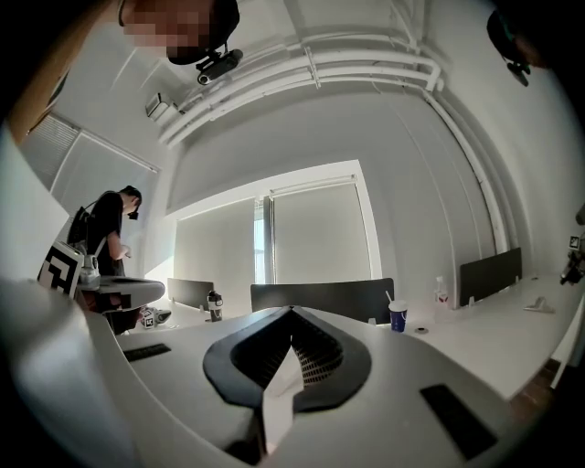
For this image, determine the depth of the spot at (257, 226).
Roughly 112.0 centimeters.

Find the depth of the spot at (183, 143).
I'd say 153.7 centimeters.

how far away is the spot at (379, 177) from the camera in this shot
Estimated at 74.7 centimeters.

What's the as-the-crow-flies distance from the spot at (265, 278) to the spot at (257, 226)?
Approximately 43.0 centimeters.

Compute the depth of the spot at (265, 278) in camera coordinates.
The spot at (265, 278) sits about 106.3 centimeters away.

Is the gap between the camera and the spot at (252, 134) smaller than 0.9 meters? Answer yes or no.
no

